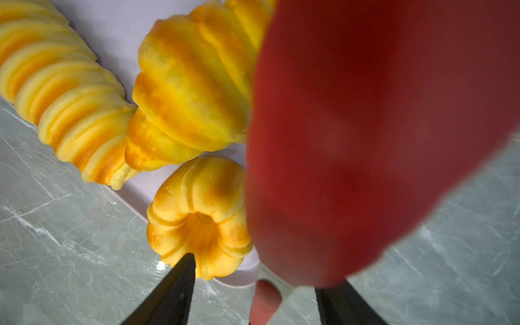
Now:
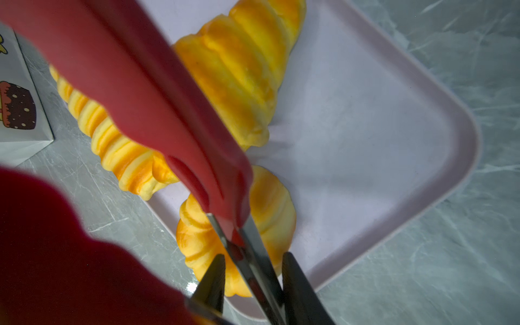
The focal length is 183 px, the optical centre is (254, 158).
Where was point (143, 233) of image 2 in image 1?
[92, 209]
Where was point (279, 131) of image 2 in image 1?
hidden
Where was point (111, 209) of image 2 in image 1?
[47, 186]
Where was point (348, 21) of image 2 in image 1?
out of view
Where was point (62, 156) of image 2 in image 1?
out of view
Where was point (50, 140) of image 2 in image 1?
out of view
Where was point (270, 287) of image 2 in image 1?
on the gripper
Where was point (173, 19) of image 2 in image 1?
out of view
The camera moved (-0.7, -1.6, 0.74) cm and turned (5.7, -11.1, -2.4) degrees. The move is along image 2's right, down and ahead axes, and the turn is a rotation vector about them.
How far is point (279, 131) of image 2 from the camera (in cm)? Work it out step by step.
Same point in image 1: hidden, so can't triangulate
Depth by eye ~ 14.7 cm
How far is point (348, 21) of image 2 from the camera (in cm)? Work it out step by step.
Same point in image 1: out of view, so can't triangulate
Depth by eye ~ 12.4 cm
